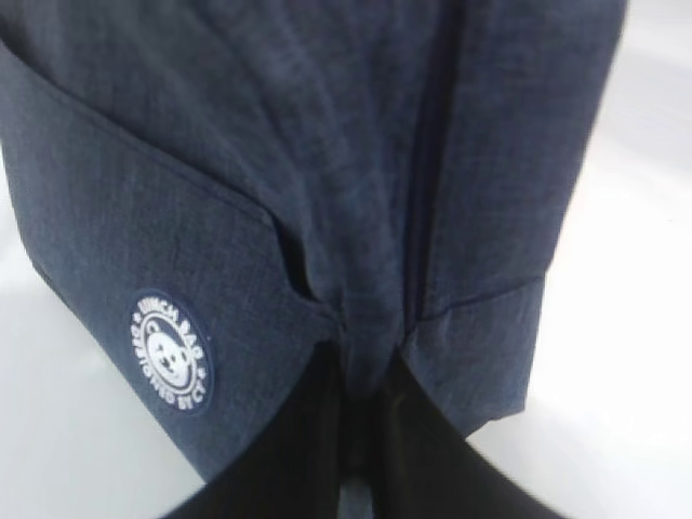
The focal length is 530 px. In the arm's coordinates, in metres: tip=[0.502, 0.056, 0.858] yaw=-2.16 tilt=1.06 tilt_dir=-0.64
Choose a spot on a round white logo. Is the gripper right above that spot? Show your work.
Round white logo: pixel (171, 350)
Going straight down, the gripper lands at: (355, 382)
Gap right in the picture: about -0.048 m
Gap up in the picture: about 0.018 m
Picture right, in the arm's axes = (cos(yaw), sin(yaw)) = (cos(-2.16), sin(-2.16)) = (-0.556, -0.831)
Picture up, in the arm's axes = (-sin(yaw), cos(yaw)) = (0.831, -0.556)
Move = gap right * picture right + gap up * picture up = -0.048 * (-0.556, -0.831) + 0.018 * (0.831, -0.556) = (0.042, 0.030) m
New position = tip + move = (0.502, 0.056) + (0.042, 0.030) = (0.544, 0.086) m
Distance to move = sqrt(0.042^2 + 0.030^2) = 0.052 m
Lined up (within 0.02 m)? 0.052 >= 0.02, so no
